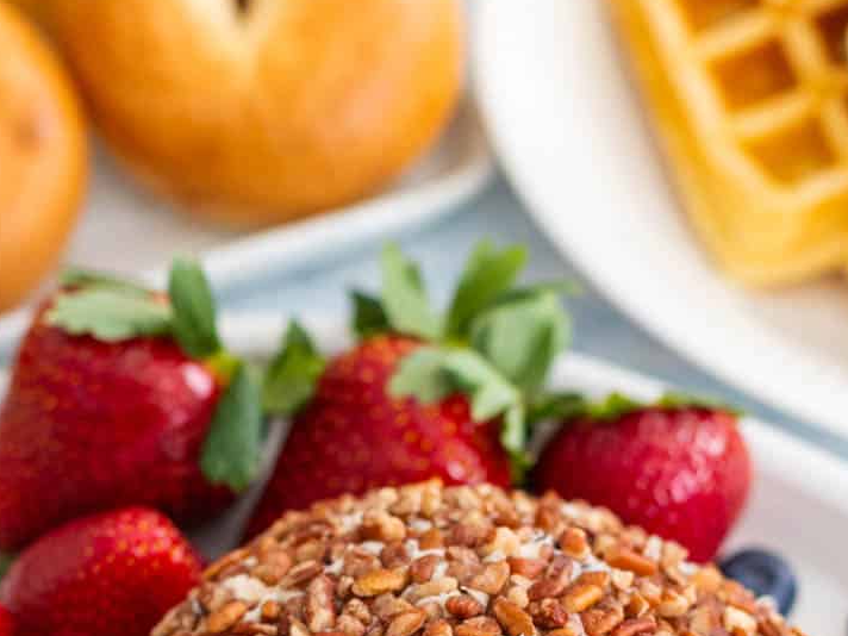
The real width of the strawberry green leaf near [236, 432] is roughly 1 cm.
